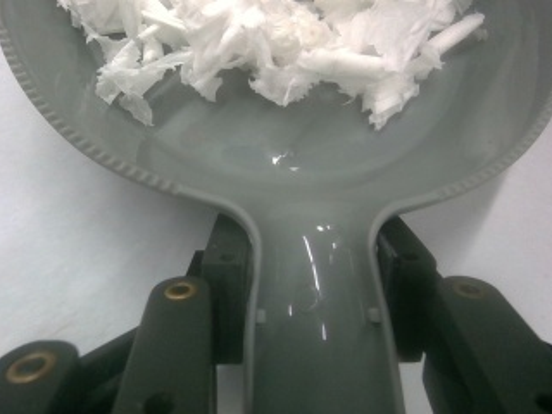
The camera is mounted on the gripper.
In this image, the depth of the spot at (363, 344) is roughly 6.9 cm.
When the handle @ (316, 292) and the spot at (380, 52) are compared by distance to the camera, the closer is the handle @ (316, 292).
Of the spot at (206, 271) and the paper shreds @ (290, 43), the one with the larger depth is the paper shreds @ (290, 43).
The distance from the camera to the spot at (349, 76) is 13.8 cm.
The distance between the lens and the spot at (435, 221) is 14.1 cm.
The handle @ (316, 292) lies at a distance from the paper shreds @ (290, 43) of about 9.2 cm.
Of the spot at (349, 292) and the spot at (547, 49), the one nearer the lens is the spot at (349, 292).
